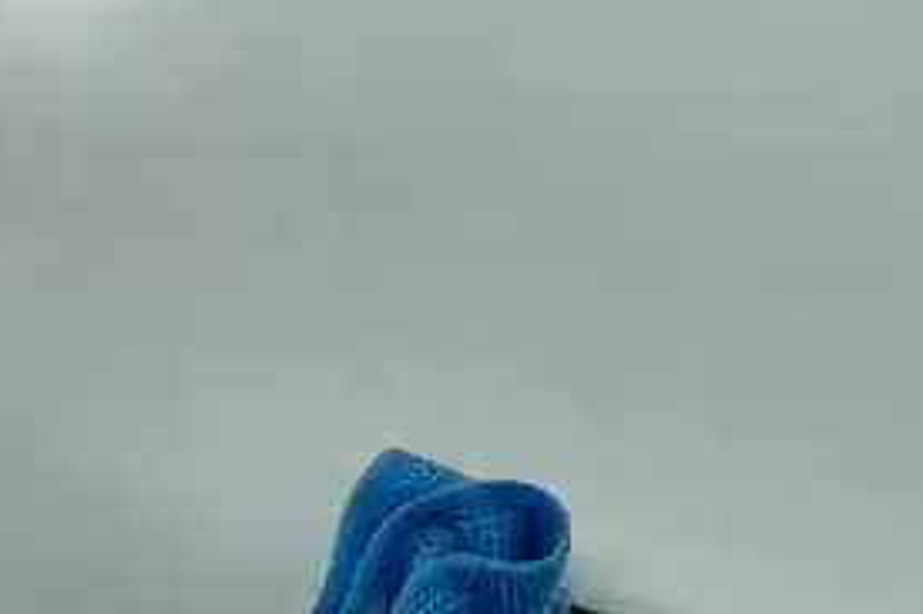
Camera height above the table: 14.8 centimeters
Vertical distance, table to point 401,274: 0.0 centimeters
